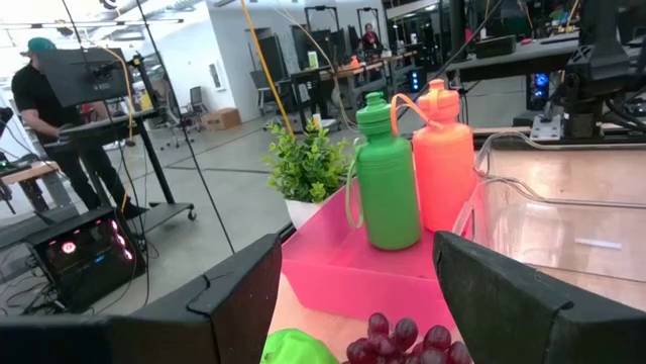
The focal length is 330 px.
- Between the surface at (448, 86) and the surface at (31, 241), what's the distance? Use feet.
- ~7.5 ft.
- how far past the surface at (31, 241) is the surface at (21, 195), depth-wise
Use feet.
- ~1.1 ft.
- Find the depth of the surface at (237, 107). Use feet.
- ~18.9 ft.
